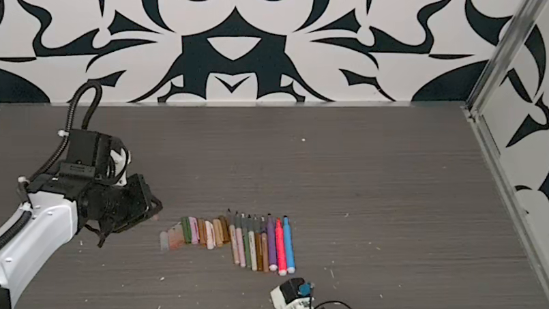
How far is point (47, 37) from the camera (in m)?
1.13
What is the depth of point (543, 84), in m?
1.04
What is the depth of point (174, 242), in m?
0.99
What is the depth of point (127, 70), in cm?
120.3
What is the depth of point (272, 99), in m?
1.27
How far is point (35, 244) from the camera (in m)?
0.56
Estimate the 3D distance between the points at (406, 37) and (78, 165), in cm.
80.3
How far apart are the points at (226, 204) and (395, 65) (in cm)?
51.7
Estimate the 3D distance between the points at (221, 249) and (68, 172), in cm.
38.3
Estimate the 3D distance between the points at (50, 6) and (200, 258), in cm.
60.2
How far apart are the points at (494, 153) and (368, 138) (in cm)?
29.8
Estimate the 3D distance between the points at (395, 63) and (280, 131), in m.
0.30
